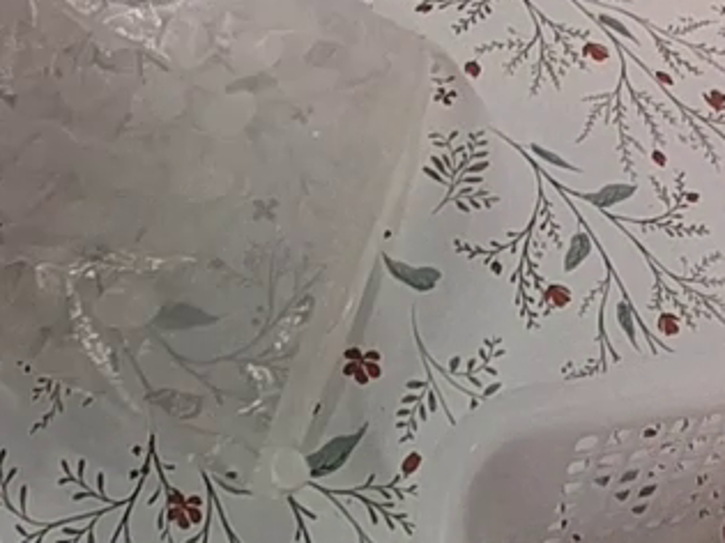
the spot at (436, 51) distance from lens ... 16.7 inches
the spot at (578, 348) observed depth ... 13.1 inches
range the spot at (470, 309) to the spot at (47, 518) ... 8.0 inches
